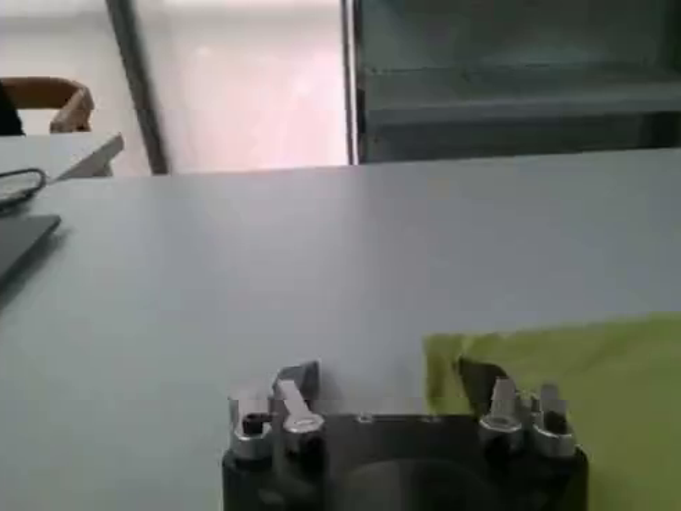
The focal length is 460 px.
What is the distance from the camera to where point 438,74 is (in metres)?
1.237

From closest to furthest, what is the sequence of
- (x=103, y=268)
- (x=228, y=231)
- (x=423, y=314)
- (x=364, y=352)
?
(x=364, y=352), (x=423, y=314), (x=103, y=268), (x=228, y=231)

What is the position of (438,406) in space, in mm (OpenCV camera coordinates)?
(45, 68, 204)

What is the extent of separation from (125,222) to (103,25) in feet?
4.557

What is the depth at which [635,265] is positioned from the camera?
29.5 cm

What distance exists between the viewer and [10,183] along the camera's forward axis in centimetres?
49.9

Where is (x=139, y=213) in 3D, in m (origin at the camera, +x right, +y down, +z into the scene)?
(-0.180, -0.038, 0.420)

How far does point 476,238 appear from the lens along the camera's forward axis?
1.123 feet

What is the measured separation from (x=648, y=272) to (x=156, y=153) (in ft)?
5.381

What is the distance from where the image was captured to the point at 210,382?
0.756 ft

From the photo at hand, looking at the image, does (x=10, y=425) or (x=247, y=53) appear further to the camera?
(x=247, y=53)

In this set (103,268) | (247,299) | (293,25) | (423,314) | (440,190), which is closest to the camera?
(423,314)

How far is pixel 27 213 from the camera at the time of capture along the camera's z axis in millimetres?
431

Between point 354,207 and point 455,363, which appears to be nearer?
point 455,363

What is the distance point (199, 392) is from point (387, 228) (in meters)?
0.197

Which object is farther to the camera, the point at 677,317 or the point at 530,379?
the point at 677,317

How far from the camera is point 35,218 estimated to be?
1.272 feet

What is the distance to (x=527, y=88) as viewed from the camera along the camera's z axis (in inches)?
42.30

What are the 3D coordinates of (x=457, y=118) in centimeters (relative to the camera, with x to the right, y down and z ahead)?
(25.2, -29.3, 97.6)

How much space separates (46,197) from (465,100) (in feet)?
2.721

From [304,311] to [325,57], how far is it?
1.371m

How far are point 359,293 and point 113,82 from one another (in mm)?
1594

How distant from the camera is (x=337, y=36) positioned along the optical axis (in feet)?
4.723
